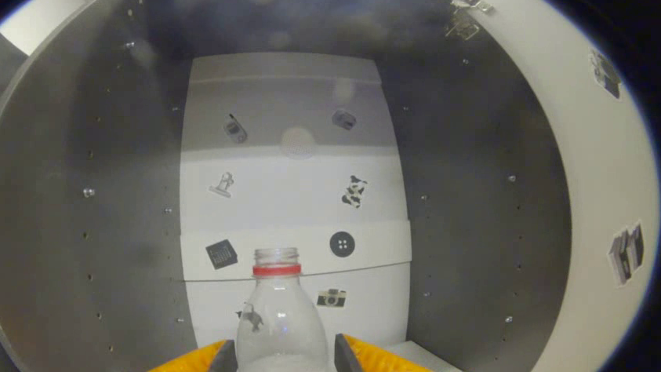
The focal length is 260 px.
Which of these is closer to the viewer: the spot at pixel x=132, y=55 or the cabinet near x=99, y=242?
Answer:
cabinet near x=99, y=242
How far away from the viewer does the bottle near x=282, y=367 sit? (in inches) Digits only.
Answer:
4.1
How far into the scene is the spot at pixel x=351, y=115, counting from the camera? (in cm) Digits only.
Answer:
42.1
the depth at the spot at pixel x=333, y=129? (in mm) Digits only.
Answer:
404
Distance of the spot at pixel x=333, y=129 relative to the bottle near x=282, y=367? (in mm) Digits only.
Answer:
373
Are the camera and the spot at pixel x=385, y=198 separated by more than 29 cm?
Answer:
yep
